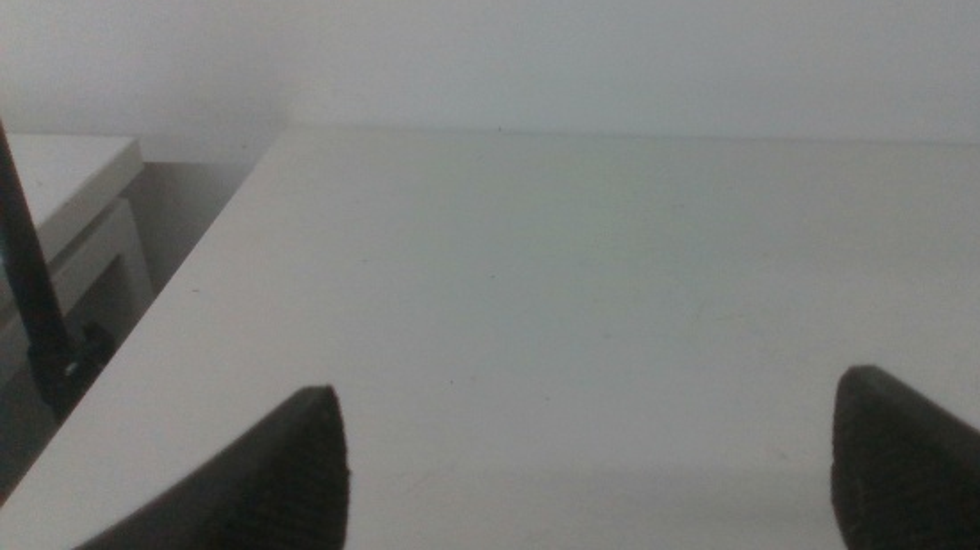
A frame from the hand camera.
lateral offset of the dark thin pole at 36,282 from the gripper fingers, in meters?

0.264 m left

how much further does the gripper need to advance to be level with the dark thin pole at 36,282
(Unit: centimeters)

26.1 cm

